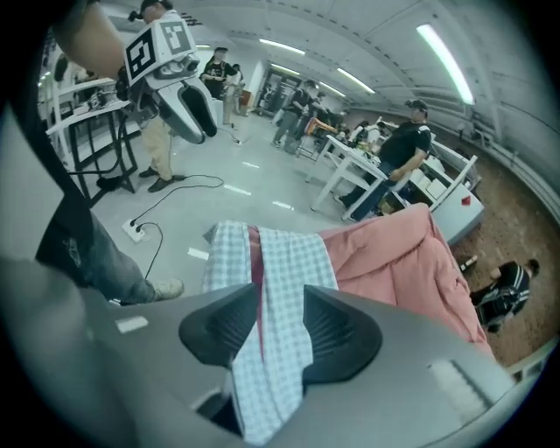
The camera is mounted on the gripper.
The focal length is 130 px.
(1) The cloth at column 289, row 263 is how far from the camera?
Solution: 12.4 in
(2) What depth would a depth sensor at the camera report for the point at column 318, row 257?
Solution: 12.8 in
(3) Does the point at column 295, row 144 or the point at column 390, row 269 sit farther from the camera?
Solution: The point at column 295, row 144
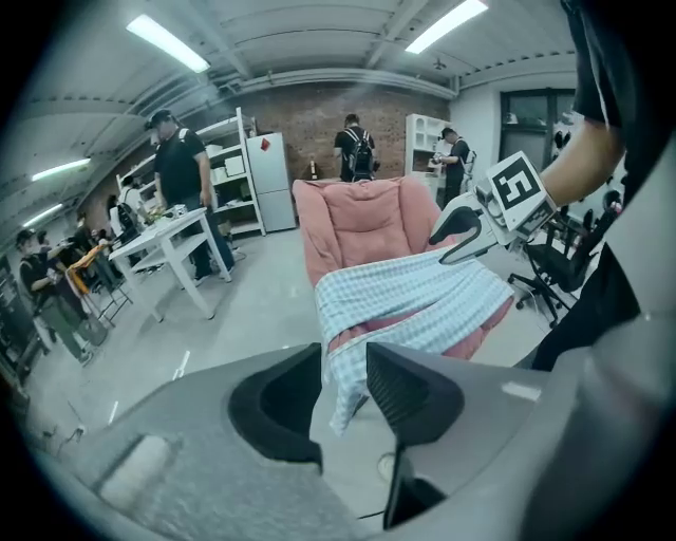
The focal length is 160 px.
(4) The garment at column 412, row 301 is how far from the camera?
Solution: 16.5 in
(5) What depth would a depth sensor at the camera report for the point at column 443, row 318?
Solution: 14.2 in
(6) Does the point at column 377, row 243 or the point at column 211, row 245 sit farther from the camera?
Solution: The point at column 211, row 245
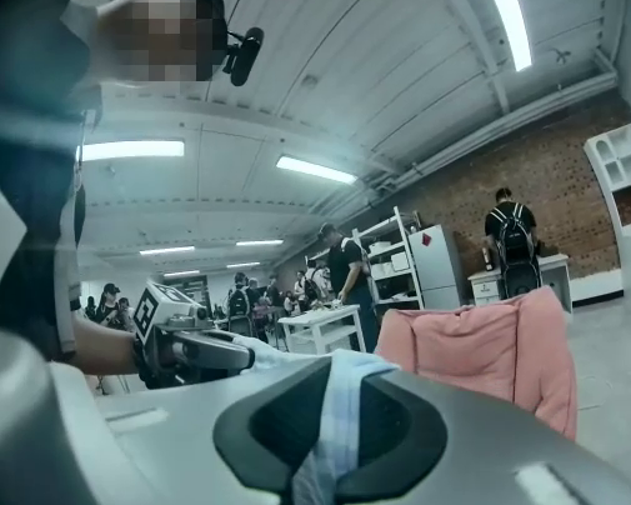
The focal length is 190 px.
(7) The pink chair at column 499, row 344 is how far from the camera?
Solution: 14.6 in
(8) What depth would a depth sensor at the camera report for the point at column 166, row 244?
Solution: 164.1 in
